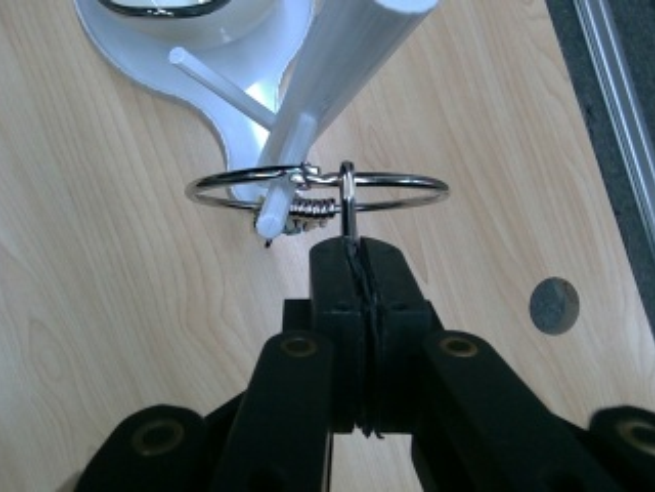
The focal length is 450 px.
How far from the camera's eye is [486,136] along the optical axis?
0.369 m

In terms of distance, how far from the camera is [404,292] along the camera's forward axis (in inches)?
3.35

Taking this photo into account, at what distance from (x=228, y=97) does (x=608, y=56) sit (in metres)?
1.225

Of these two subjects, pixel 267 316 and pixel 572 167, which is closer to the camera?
pixel 267 316

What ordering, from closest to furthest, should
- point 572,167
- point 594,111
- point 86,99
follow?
point 86,99 < point 572,167 < point 594,111

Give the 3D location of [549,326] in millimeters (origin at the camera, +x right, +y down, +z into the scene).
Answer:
(190, 69, 387)

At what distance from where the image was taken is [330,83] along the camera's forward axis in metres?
0.120

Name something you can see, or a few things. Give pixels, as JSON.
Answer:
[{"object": "small silver metal link", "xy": [348, 201]}]

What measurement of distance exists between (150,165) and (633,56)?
1.255 metres

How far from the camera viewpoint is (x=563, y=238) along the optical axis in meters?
0.386

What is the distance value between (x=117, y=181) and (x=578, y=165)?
1.222 feet

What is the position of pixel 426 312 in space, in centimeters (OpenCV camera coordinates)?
(1.7, 1.2, 7.9)

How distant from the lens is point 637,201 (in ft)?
3.708

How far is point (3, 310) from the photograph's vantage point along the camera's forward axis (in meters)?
0.289

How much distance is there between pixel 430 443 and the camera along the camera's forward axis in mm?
70

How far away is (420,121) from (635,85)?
3.479 feet

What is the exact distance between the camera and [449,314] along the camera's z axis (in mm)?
363

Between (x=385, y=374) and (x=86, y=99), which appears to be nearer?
(x=385, y=374)
